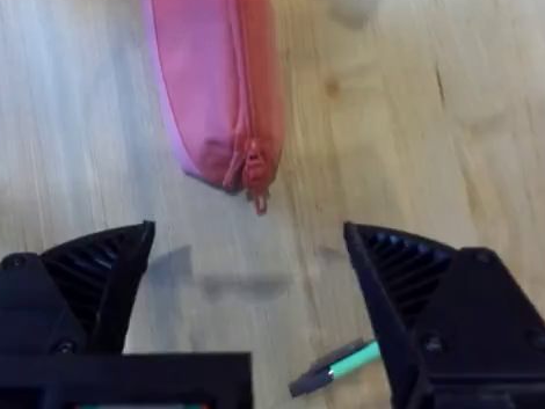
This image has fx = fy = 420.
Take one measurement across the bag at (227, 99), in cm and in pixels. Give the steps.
Real size ≈ 8.0 cm
Endpoints: (165, 107), (282, 93)
Size in pixels = √((282 - 165)² + (107 - 93)²) = 118 px
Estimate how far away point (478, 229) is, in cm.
32.4
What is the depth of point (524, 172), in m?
0.329
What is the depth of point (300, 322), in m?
0.316
